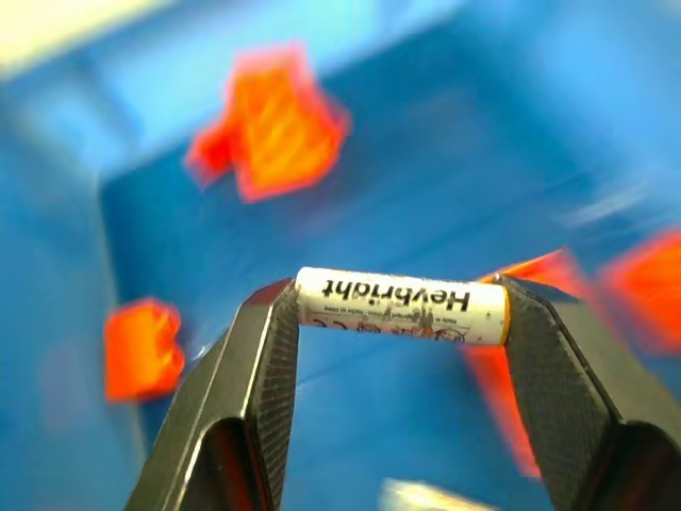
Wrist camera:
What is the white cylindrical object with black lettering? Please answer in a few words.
A small battery-like cylinder
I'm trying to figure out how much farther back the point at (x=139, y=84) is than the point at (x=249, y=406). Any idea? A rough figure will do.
14 cm behind.
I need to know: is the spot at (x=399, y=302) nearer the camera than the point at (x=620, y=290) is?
yes
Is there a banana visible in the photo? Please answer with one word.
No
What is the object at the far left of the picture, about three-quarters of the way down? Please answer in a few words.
A blurry orange-red block
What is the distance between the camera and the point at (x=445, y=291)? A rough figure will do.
It's about 9 cm away.
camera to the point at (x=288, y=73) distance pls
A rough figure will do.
I'd say 18 cm.
